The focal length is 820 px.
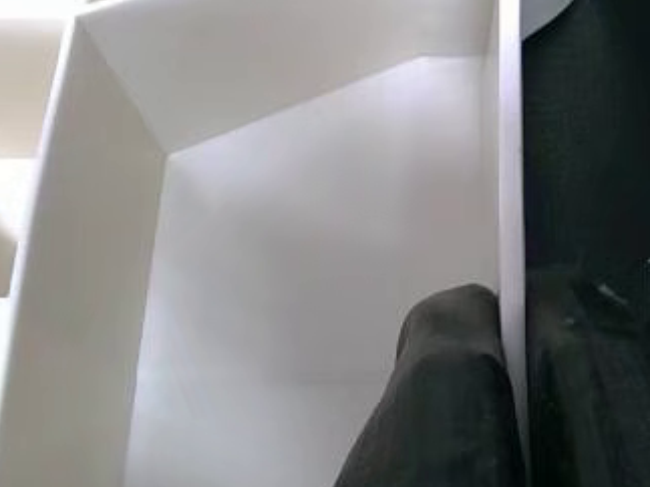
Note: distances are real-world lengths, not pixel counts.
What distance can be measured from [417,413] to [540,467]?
0.01m

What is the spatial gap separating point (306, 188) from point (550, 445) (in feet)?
0.35

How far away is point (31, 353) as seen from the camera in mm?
125

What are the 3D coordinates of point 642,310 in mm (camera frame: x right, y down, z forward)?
(55, 12, 135)

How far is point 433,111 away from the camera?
0.554 ft

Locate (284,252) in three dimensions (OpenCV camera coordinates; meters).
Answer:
(-0.007, 0.002, 0.158)

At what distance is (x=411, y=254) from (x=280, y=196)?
1.11 inches

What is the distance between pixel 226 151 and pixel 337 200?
0.03m

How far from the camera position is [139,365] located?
15.3 centimetres

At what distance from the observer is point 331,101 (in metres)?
0.17

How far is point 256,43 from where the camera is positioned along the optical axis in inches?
5.86

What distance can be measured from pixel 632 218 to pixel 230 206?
0.08 metres

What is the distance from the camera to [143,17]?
144 mm

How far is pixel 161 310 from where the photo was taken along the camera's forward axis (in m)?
0.16

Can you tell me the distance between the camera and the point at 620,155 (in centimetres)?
14.6

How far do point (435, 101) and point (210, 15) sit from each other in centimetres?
5.0

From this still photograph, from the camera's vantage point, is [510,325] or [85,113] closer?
[510,325]

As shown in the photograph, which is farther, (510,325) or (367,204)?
(367,204)

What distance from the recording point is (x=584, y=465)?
5.8 centimetres

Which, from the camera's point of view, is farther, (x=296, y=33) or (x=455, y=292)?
(x=296, y=33)

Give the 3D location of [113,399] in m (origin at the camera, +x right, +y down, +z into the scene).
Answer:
(-0.035, 0.026, 0.142)
